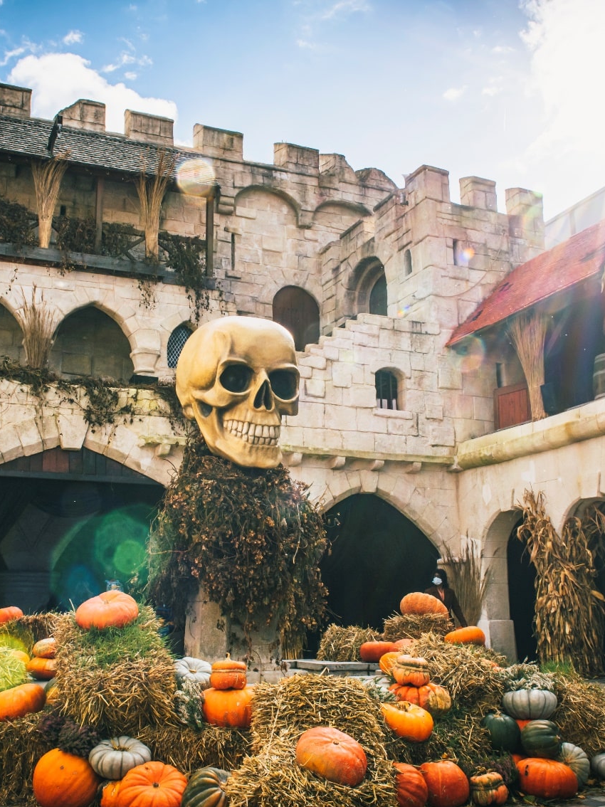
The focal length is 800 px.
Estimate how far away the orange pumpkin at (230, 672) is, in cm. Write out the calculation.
Edge pixels: (210, 674), (246, 674)
Real span ~ 17.6 cm
Apparent span = 246 - 210 = 36 px
Depth = focal length * real span / apparent span = 800 * 17.6 / 36 = 391.1 cm
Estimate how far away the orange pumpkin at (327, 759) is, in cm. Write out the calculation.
Edge pixels: (298, 740), (365, 774)
Real span ~ 29.3 cm
Apparent span = sqrt((365 - 298)**2 + (774 - 740)**2) = 75 px
Depth = focal length * real span / apparent span = 800 * 29.3 / 75 = 312.5 cm
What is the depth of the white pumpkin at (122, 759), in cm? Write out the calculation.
Edge pixels: (94, 771), (141, 742)
Real span ~ 24.6 cm
Apparent span = sqrt((141 - 94)**2 + (771 - 742)**2) = 55 px
Depth = focal length * real span / apparent span = 800 * 24.6 / 55 = 357.8 cm
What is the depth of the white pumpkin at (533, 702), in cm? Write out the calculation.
Edge pixels: (502, 703), (557, 703)
Real span ~ 28.3 cm
Apparent span = 557 - 502 = 55 px
Depth = focal length * real span / apparent span = 800 * 28.3 / 55 = 411.6 cm
